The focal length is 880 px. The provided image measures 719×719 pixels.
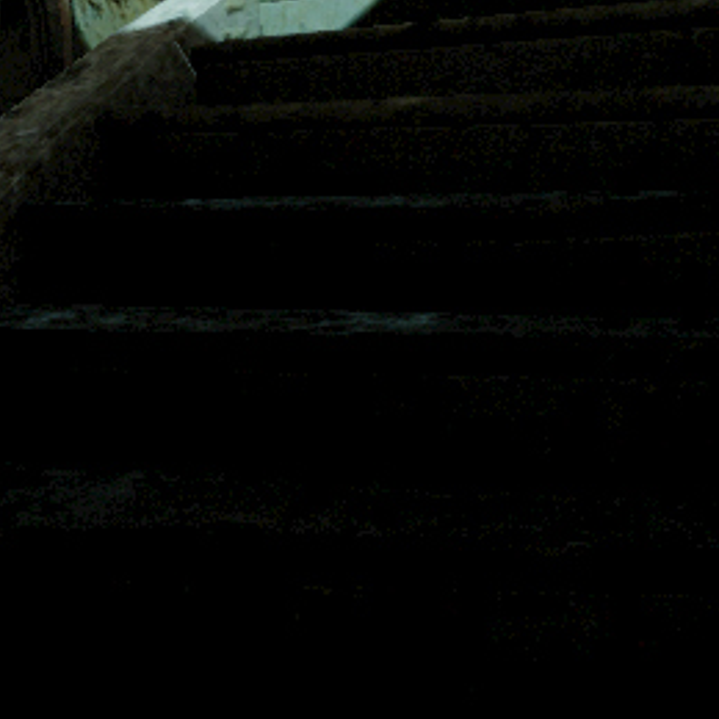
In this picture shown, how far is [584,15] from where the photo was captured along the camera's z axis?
7.74 ft

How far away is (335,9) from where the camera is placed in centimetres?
314

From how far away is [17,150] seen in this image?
2474 mm

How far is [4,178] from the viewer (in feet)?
7.80
